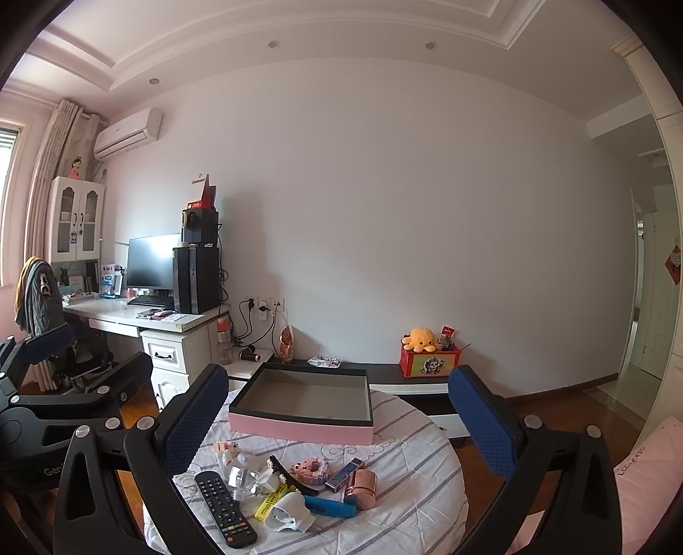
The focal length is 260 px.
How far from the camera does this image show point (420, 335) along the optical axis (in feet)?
4.500

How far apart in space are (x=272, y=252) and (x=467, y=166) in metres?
1.377

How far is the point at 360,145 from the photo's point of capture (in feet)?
4.783

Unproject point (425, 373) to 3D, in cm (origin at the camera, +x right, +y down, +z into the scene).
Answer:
(50.1, 45.6, 137.0)

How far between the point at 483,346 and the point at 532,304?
498mm

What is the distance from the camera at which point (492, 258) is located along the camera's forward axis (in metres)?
1.483

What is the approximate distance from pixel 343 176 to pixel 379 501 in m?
1.560

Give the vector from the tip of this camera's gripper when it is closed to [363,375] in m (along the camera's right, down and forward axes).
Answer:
(0.068, 0.179, 0.530)

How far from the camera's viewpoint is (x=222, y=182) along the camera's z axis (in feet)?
5.009

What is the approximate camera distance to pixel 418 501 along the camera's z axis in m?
0.282

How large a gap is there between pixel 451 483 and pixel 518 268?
1.639 metres

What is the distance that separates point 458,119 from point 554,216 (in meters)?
1.015

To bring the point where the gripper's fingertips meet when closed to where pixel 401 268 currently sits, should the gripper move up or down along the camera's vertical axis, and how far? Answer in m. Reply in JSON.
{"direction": "up", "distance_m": 0.178}

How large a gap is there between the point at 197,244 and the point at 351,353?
1.111 m

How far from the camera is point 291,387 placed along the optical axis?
65.2 centimetres

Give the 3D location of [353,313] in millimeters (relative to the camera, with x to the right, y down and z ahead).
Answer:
(101, 124, 1566)

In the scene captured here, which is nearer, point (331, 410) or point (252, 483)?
point (252, 483)

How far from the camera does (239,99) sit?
4.759ft

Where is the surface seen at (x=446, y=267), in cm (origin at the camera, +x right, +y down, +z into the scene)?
(67.4, -14.9, 150.7)

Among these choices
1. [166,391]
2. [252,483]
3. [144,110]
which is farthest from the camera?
[144,110]

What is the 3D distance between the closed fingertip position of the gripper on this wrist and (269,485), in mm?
305

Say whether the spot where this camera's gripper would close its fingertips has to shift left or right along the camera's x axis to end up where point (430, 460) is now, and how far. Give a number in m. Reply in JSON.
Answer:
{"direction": "right", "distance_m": 0.165}

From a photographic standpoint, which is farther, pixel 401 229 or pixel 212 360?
pixel 401 229

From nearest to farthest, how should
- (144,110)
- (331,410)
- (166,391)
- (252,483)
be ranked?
(252,483)
(331,410)
(166,391)
(144,110)

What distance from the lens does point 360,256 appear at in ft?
5.020

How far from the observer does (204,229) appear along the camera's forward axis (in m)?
1.319
